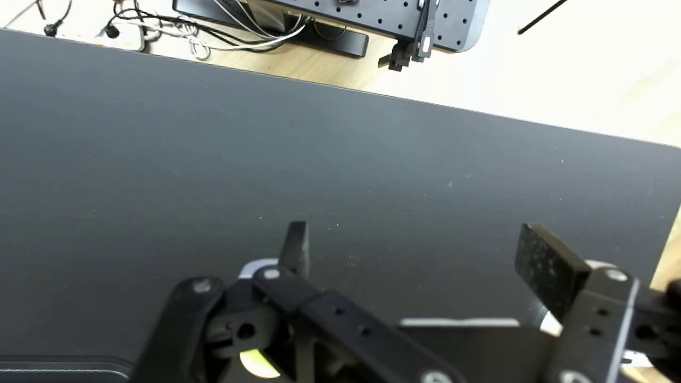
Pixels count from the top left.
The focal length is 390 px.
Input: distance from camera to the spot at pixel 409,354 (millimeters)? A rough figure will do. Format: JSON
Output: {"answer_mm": 75}
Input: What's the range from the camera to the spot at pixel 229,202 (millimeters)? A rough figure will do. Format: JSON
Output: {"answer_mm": 593}
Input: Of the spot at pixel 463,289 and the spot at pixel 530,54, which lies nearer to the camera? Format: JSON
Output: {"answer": "spot at pixel 463,289"}
